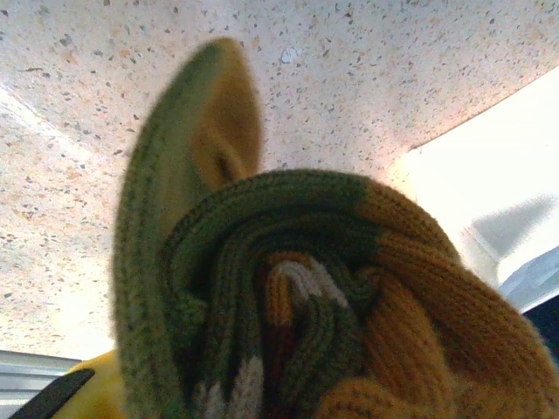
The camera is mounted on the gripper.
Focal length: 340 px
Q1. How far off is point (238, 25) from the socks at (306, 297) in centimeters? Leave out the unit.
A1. 12.1

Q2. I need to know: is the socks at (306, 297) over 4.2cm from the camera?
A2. Yes

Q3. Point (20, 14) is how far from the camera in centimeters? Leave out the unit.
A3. 11.2

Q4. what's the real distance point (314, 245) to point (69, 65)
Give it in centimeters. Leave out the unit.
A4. 12.0

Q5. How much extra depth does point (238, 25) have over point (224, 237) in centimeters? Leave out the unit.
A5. 7.1

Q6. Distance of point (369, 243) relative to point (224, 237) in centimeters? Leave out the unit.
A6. 3.1

